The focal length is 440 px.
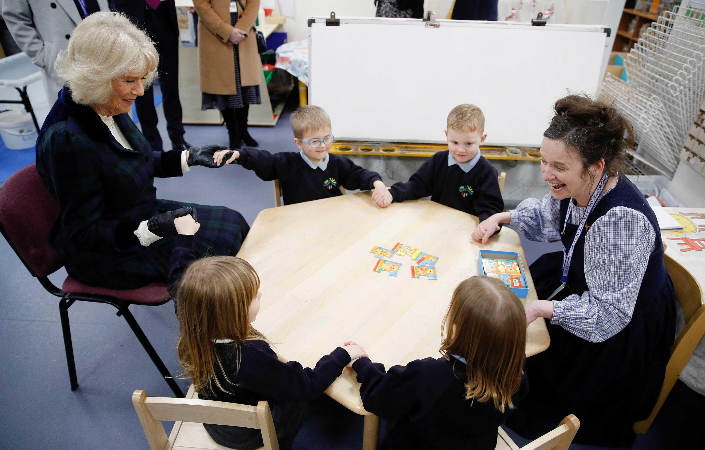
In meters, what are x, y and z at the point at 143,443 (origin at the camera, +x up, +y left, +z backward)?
(-0.85, 0.82, -1.74)

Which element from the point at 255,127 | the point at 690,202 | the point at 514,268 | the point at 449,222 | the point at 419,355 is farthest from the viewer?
the point at 255,127

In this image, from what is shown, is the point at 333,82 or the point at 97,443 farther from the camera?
the point at 333,82

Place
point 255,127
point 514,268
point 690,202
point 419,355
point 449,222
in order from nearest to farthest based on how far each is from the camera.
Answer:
1. point 419,355
2. point 514,268
3. point 449,222
4. point 690,202
5. point 255,127

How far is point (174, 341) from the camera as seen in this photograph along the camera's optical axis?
2.20 meters

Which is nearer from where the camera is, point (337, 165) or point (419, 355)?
point (419, 355)

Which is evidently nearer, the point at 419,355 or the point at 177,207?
the point at 419,355

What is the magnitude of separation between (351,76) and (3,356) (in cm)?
243

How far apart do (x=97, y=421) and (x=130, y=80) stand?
1.37m

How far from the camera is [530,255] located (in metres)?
2.88

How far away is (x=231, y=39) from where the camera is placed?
357cm

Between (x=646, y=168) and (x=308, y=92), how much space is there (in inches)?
97.5

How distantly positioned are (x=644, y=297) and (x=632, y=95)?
6.90 ft

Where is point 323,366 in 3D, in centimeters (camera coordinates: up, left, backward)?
(-38, 8, -118)

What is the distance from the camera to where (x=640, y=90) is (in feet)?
9.93

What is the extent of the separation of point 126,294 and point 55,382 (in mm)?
712

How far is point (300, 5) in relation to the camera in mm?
5492

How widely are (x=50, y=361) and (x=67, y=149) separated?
116 cm

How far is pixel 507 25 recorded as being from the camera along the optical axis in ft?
9.28

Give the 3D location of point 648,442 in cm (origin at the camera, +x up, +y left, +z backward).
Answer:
(-87, -119, -178)

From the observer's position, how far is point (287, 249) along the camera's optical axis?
170 centimetres

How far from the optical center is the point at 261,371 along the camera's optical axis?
3.81 feet

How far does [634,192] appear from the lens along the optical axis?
1434mm
